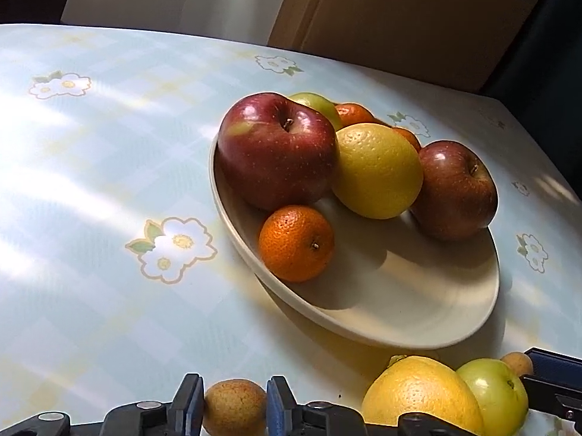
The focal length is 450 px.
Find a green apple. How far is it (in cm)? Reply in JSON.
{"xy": [493, 395], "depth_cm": 18.3}
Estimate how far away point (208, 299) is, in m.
0.220
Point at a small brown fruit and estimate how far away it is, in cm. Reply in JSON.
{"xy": [233, 410], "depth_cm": 14.6}
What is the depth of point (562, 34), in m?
0.431
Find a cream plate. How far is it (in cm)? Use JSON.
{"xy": [394, 311], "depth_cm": 24.2}
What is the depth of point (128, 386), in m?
0.185
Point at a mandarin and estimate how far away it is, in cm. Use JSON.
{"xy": [296, 244], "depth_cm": 21.1}
